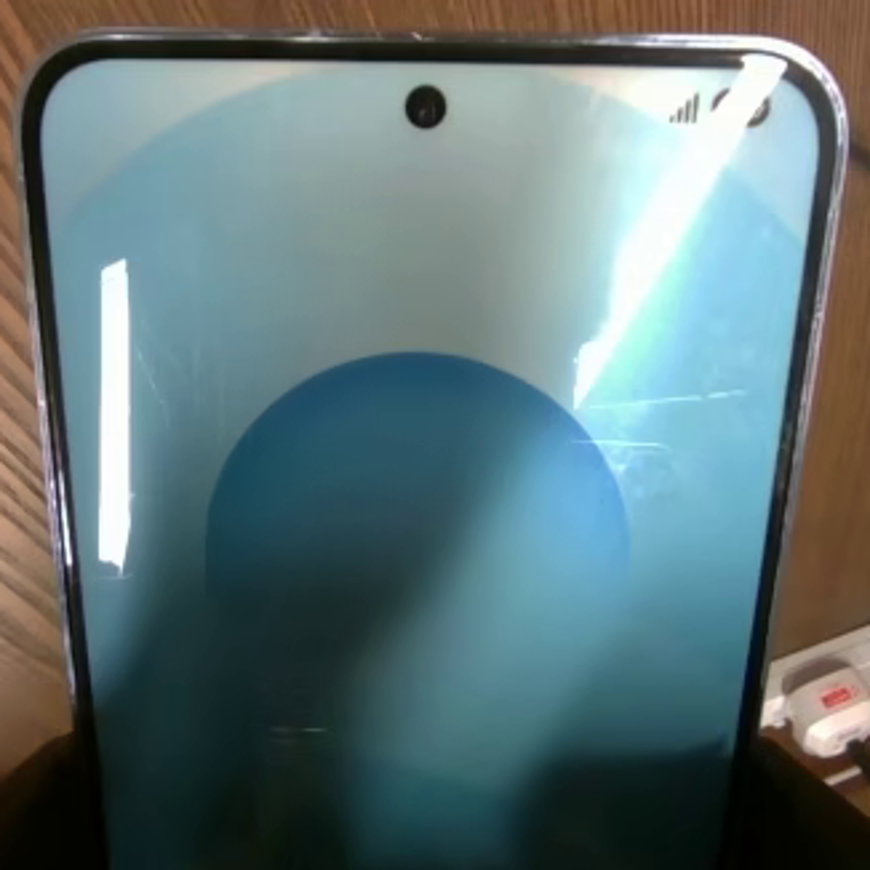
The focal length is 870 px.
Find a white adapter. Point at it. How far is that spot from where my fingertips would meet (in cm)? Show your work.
Where the fingertips would meet: pixel (412, 788), depth ≈ 9.5 cm
White adapter: pixel (831, 703), depth ≈ 53.0 cm
Forward = object depth - fingertip depth = 53.0 - 9.5 = 43.5 cm
Right of the fingertips ≈ 25.4 cm
Down from the fingertips ≈ 10.2 cm
Distance = sqrt(forward^2 + right^2 + down^2) = sqrt(43.5^2 + 25.4^2 + 10.2^2) = 51.4 cm
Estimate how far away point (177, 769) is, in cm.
9.1
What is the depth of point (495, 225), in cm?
7.6
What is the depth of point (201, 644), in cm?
8.7
